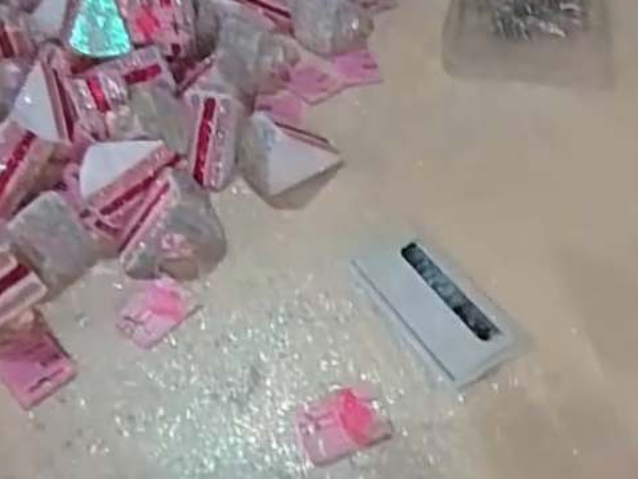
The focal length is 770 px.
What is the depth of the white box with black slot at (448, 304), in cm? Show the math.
Endpoints: (372, 249), (492, 369)
True size ≈ 14.2 cm
Size in pixels = √((492 − 372)² + (369 − 249)²) = 170 px
Distance = focal length × true size / size in pixels = 770 × 14.2 / 170 = 64.3 cm
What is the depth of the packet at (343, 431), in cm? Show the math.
Endpoints: (298, 441), (379, 405)
True size ≈ 6.4 cm
Size in pixels = √((379 − 298)² + (441 − 405)²) = 89 px
Distance = focal length × true size / size in pixels = 770 × 6.4 / 89 = 55.4 cm
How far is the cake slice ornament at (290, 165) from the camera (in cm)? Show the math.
Endpoints: (243, 126), (340, 168)
True size ≈ 9.9 cm
Size in pixels = √((340 − 243)² + (168 − 126)²) = 106 px
Distance = focal length × true size / size in pixels = 770 × 9.9 / 106 = 71.9 cm
